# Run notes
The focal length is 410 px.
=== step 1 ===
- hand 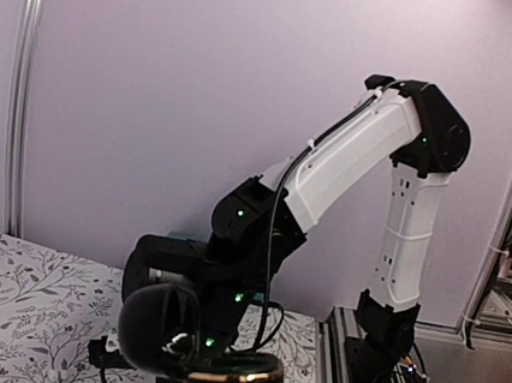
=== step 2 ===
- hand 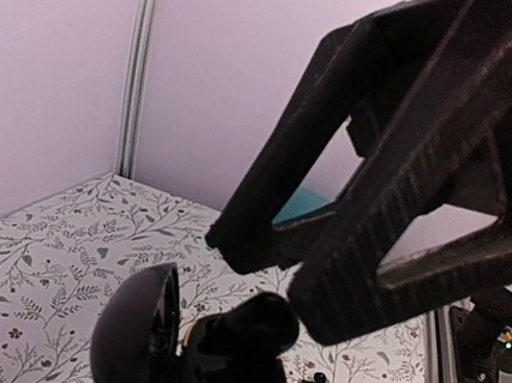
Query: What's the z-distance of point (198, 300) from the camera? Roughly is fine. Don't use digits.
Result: twenty-one inches
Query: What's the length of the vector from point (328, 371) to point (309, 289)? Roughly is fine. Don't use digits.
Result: eighteen inches
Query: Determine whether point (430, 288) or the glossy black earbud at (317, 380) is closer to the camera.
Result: point (430, 288)
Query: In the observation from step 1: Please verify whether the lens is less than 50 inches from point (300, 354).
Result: yep
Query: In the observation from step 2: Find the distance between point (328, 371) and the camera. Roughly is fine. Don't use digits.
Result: eighteen inches
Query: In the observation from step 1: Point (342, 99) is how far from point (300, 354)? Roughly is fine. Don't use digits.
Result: seventeen inches
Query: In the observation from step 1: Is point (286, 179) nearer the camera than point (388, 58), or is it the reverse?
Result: point (286, 179)
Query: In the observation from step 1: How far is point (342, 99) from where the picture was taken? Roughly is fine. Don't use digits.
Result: twenty-eight inches
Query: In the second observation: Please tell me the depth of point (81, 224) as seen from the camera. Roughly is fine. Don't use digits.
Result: twenty-six inches
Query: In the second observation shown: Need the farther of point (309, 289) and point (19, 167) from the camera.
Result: point (19, 167)
